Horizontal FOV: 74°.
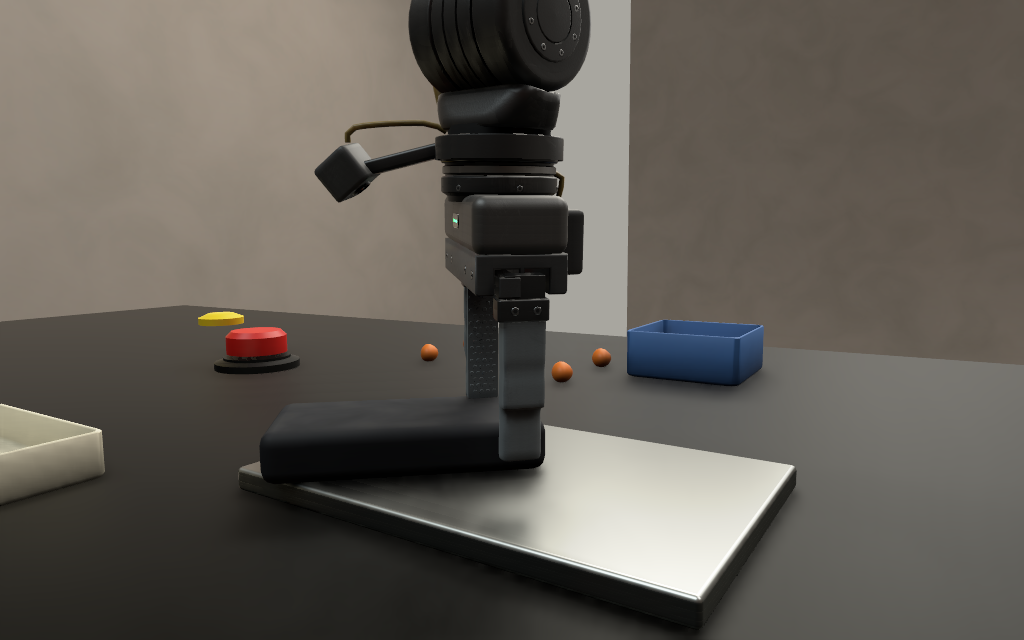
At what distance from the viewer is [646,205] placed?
6.129 m

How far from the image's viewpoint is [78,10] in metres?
1.981

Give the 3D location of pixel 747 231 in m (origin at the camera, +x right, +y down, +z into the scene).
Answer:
(1.971, -0.741, 5.693)

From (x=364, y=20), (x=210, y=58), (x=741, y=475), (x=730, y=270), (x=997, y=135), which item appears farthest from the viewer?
(x=730, y=270)

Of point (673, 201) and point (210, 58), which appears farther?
point (673, 201)

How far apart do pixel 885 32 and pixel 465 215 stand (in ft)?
19.156

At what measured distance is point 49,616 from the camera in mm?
269

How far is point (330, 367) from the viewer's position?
0.802 metres

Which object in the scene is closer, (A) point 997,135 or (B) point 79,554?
(B) point 79,554

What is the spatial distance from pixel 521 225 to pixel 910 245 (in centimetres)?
564.0

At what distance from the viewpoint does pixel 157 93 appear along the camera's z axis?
2194 millimetres

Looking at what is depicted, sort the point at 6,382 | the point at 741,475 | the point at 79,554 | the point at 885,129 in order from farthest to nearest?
the point at 885,129, the point at 6,382, the point at 741,475, the point at 79,554

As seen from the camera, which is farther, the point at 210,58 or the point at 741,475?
the point at 210,58

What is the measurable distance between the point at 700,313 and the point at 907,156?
195.6cm

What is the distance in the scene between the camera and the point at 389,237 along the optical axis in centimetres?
316.5

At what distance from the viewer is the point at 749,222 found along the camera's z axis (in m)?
5.677

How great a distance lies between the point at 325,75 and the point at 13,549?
2746mm

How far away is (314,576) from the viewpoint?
11.81 inches

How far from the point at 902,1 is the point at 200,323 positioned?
5738 mm

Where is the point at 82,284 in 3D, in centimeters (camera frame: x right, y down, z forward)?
(-128.2, -10.6, 203.1)

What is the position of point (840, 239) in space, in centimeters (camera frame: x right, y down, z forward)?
(257.4, -63.1, 533.1)

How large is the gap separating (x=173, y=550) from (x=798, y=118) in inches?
231.63

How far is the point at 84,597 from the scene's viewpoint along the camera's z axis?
28.3cm
